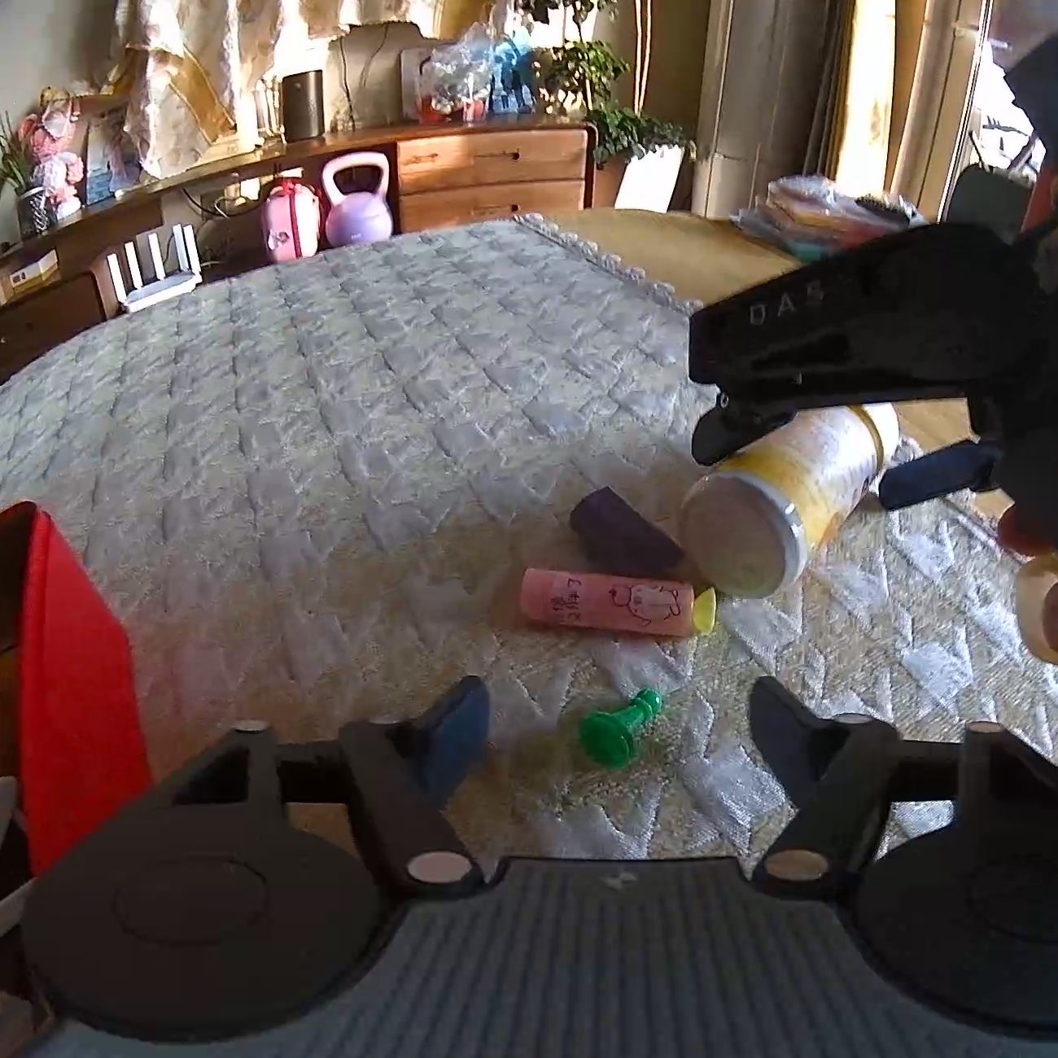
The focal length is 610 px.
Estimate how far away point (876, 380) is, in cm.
12.7
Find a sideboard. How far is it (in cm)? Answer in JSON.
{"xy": [496, 176], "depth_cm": 133.0}
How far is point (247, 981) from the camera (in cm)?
3.7
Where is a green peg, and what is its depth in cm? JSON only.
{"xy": [620, 727], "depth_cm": 15.5}
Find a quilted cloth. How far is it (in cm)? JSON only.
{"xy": [365, 408], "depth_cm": 27.4}
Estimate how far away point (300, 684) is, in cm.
16.6
